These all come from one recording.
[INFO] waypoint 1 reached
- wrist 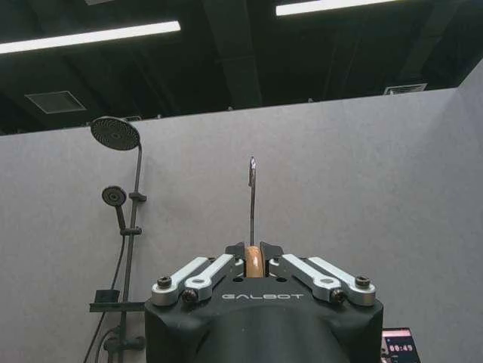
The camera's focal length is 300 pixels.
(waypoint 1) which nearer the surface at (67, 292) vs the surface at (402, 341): surface at (402, 341)
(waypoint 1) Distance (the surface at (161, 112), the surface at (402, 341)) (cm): 428
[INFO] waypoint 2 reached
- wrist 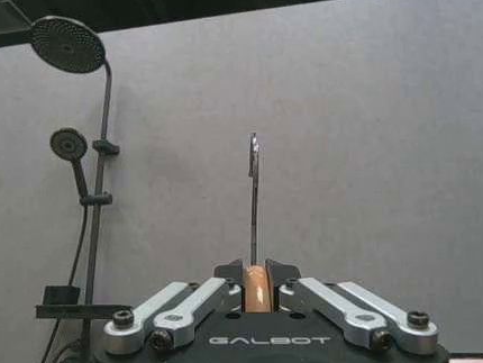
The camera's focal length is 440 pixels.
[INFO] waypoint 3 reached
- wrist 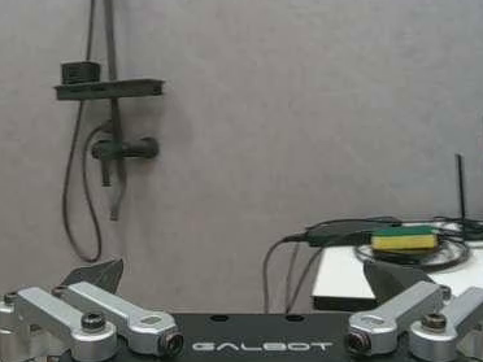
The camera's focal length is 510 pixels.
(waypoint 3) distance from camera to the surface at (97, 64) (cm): 130
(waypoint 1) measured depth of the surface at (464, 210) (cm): 136
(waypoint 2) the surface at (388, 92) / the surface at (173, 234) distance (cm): 83
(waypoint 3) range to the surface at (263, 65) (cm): 127
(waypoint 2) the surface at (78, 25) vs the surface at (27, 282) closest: surface at (78, 25)
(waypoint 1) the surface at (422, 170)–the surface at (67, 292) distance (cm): 188
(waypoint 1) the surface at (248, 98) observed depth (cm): 385
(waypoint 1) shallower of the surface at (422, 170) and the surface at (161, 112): surface at (422, 170)
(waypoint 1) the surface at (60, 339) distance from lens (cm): 140
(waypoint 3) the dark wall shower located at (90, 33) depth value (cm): 135
